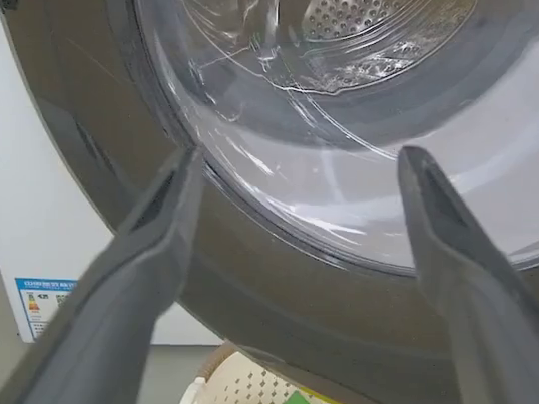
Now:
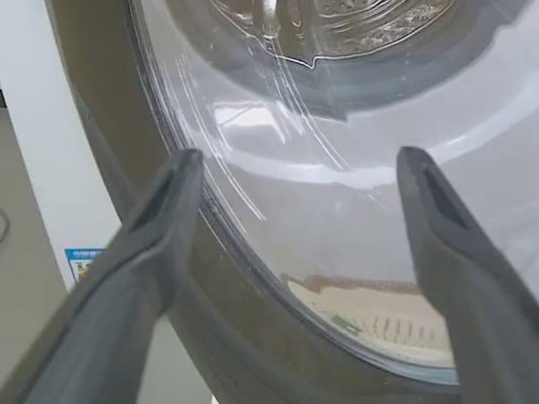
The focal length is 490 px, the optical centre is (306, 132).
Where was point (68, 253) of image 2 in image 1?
[19, 281]
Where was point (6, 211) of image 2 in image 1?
out of view
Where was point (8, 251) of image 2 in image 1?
out of view
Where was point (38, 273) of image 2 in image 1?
out of view
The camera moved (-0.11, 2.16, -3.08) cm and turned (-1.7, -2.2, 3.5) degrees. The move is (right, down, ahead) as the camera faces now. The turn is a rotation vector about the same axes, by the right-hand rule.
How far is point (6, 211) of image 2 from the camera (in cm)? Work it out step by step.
Same point in image 1: out of view, so can't triangulate
Depth by eye ≈ 77.7 cm
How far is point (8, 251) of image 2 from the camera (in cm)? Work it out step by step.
Same point in image 1: out of view, so can't triangulate
Depth by eye ≈ 71.3 cm
